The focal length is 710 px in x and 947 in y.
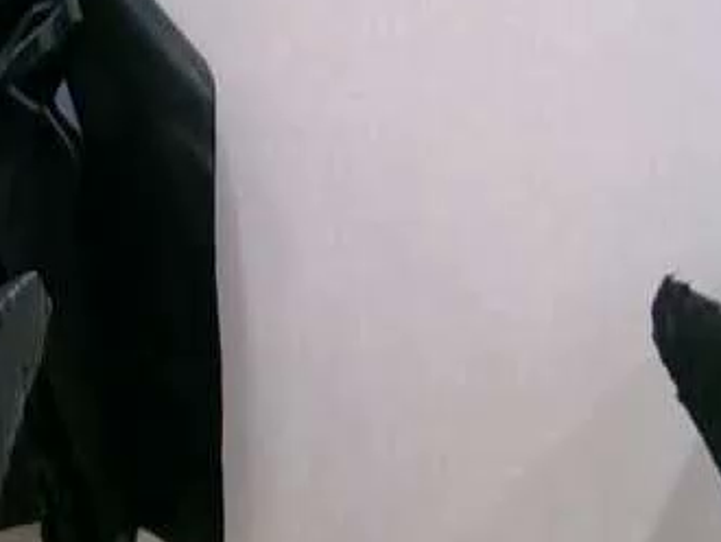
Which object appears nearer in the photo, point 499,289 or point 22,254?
point 22,254

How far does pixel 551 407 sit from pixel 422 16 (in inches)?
9.11

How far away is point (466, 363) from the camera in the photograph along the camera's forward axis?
52.5cm

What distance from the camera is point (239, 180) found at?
1.580 ft

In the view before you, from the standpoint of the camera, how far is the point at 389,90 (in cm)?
48.0

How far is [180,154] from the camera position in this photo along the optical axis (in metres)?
0.419

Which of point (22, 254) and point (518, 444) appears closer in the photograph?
point (22, 254)

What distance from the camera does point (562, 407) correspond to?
54.0 centimetres

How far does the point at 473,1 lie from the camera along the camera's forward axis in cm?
47.6

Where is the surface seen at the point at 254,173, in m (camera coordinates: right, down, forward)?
(-0.074, -0.050, 0.481)

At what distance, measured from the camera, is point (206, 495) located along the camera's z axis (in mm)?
470

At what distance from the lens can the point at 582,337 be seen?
530 millimetres

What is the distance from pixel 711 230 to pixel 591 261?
83mm

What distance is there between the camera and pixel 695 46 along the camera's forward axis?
498mm

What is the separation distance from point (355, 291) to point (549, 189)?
0.467 ft

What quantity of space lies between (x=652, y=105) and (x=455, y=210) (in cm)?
13.9

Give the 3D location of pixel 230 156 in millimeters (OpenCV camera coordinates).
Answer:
(-90, -59, 478)

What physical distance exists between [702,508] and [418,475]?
8.54 inches

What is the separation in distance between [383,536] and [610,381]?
18.6 cm

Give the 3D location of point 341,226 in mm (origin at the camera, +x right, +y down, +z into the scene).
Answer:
(-15, -24, 494)
